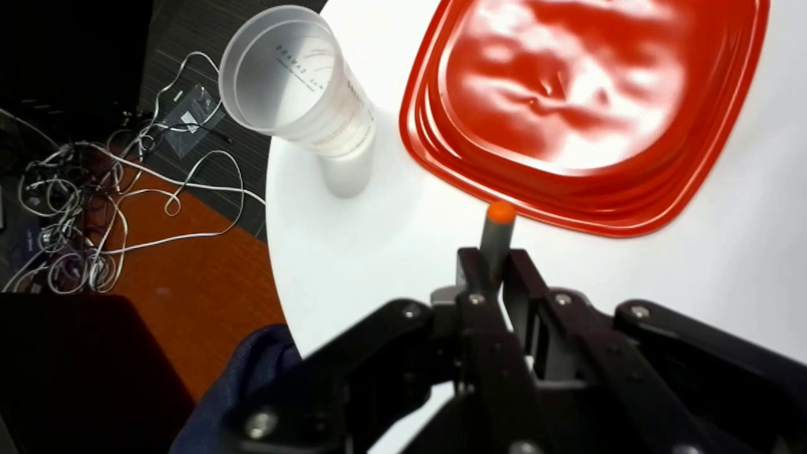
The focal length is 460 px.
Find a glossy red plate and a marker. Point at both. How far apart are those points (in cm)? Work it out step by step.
Glossy red plate: pixel (575, 95), depth: about 34.5 cm
Marker: pixel (500, 219), depth: about 15.5 cm
Gap in the image plane: about 13.5 cm
Depth gap = 34.5 - 15.5 = 19.0 cm
Distance = sqrt(gap in the image plane^2 + depth gap^2) = sqrt(13.5^2 + 19.0^2) = 23.3 cm
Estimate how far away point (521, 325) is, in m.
0.14
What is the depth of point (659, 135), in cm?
32.6
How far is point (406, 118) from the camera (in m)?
0.40
